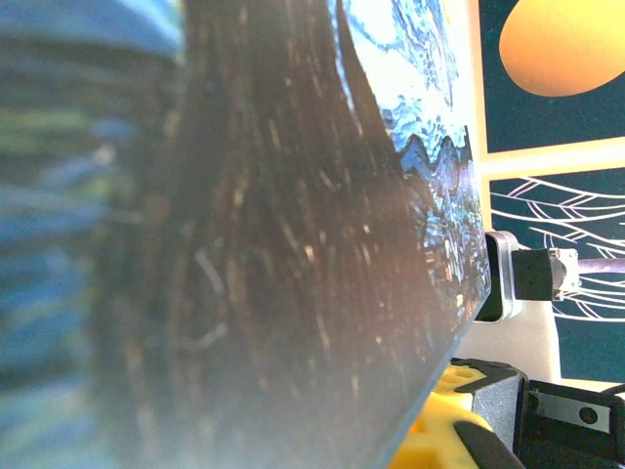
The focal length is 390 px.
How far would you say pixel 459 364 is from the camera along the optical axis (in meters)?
0.157

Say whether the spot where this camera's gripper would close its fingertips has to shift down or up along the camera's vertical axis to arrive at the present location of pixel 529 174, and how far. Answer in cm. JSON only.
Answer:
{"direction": "up", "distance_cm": 12.7}

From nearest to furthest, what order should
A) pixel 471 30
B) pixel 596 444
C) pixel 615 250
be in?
pixel 596 444 < pixel 615 250 < pixel 471 30

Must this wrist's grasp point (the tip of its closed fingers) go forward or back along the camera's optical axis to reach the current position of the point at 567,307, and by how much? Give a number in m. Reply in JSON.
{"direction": "forward", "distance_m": 0.473}

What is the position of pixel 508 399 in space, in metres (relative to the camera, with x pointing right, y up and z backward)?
(0.069, -0.057, -0.134)

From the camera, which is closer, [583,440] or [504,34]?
[583,440]

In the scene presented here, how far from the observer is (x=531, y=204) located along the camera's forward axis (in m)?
0.576

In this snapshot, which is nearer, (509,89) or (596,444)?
(596,444)

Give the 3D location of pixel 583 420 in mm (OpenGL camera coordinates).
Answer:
(103, -69, -144)

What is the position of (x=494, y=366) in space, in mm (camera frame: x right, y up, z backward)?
(73, -51, -151)

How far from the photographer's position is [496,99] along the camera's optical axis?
1.913 feet

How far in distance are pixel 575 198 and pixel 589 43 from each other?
0.707 ft

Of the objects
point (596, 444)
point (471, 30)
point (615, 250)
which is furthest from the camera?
point (471, 30)

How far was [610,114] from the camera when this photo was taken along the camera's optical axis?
20.89 inches

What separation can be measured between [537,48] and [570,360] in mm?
462

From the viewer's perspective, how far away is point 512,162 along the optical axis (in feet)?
1.909

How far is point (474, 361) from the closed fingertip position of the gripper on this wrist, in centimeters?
9.6

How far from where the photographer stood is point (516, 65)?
0.570 meters

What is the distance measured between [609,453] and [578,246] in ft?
1.675

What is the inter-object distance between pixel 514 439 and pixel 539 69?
587mm

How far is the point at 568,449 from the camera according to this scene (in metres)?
0.144

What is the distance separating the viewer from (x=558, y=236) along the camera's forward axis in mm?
566

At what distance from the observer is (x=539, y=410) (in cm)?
15.4

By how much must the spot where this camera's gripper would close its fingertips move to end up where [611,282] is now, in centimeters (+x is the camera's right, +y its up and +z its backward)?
(42.8, -3.1, -45.1)

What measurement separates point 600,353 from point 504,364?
0.543m

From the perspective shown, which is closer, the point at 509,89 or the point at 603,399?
the point at 603,399
